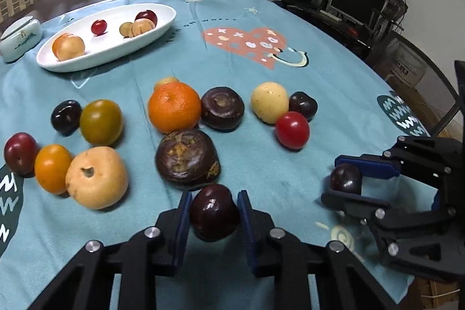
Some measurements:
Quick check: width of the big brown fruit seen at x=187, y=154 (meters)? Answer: Around 0.042 m across.
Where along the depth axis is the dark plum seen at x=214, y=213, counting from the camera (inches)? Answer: Approximately 4.1 in.
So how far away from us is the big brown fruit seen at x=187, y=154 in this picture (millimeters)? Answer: I'd estimate 128 mm.
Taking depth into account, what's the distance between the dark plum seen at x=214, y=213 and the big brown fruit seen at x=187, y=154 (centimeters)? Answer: Best guess: 4.2 cm.
